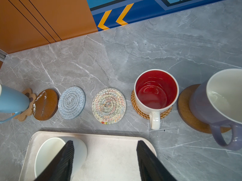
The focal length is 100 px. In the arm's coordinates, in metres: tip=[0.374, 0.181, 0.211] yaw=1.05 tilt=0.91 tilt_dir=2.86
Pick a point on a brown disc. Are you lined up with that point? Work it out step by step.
Brown disc: pixel (46, 104)
Where the gripper would land if lowered straight down: (127, 138)
Gap right in the image ~ -0.282 m
Gap up in the image ~ 0.107 m
Image right, in the arm's axes = (cos(yaw), sin(yaw)) = (cos(1.05), sin(1.05)) = (0.498, 0.867)
Image up, in the arm's axes = (-sin(yaw), cos(yaw)) = (-0.867, 0.498)
Move = gap right * image right + gap up * image up = -0.282 * (0.498, 0.867) + 0.107 * (-0.867, 0.498) = (-0.233, -0.191) m
Target = tip + move = (0.374, 0.181) + (-0.233, -0.191) = (0.141, -0.010) m
Length of the move = sqrt((-0.233)**2 + (-0.191)**2) = 0.301 m
Lined up (within 0.02 m)? 0.301 >= 0.02, so no
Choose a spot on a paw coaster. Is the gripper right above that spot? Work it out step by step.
Paw coaster: pixel (26, 114)
Where the gripper would land if lowered straight down: (127, 138)
Gap right in the image ~ -0.376 m
Gap up in the image ~ 0.079 m
Image right, in the arm's axes = (cos(yaw), sin(yaw)) = (cos(1.05), sin(1.05)) = (0.498, 0.867)
Image up, in the arm's axes = (-sin(yaw), cos(yaw)) = (-0.867, 0.498)
Move = gap right * image right + gap up * image up = -0.376 * (0.498, 0.867) + 0.079 * (-0.867, 0.498) = (-0.256, -0.287) m
Target = tip + move = (0.374, 0.181) + (-0.256, -0.287) = (0.118, -0.106) m
Length of the move = sqrt((-0.256)**2 + (-0.287)**2) = 0.385 m
Lined up (within 0.02 m)? 0.385 >= 0.02, so no
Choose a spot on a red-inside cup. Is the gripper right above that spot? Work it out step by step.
Red-inside cup: pixel (156, 92)
Where the gripper would land if lowered straight down: (127, 138)
Gap right in the image ~ 0.087 m
Gap up in the image ~ 0.108 m
Image right, in the arm's axes = (cos(yaw), sin(yaw)) = (cos(1.05), sin(1.05)) = (0.498, 0.867)
Image up, in the arm's axes = (-sin(yaw), cos(yaw)) = (-0.867, 0.498)
Move = gap right * image right + gap up * image up = 0.087 * (0.498, 0.867) + 0.108 * (-0.867, 0.498) = (-0.050, 0.129) m
Target = tip + move = (0.374, 0.181) + (-0.050, 0.129) = (0.324, 0.310) m
Length of the move = sqrt((-0.050)**2 + 0.129**2) = 0.138 m
Lined up (within 0.02 m)? 0.138 >= 0.02, so no
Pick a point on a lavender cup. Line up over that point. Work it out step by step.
Lavender cup: pixel (223, 100)
Where the gripper would land if lowered straight down: (127, 138)
Gap right in the image ~ 0.216 m
Gap up in the image ~ 0.071 m
Image right, in the arm's axes = (cos(yaw), sin(yaw)) = (cos(1.05), sin(1.05)) = (0.498, 0.867)
Image up, in the arm's axes = (-sin(yaw), cos(yaw)) = (-0.867, 0.498)
Move = gap right * image right + gap up * image up = 0.216 * (0.498, 0.867) + 0.071 * (-0.867, 0.498) = (0.046, 0.223) m
Target = tip + move = (0.374, 0.181) + (0.046, 0.223) = (0.420, 0.404) m
Length of the move = sqrt(0.046**2 + 0.223**2) = 0.228 m
Lined up before the move (within 0.02 m)? 0.228 >= 0.02, so no
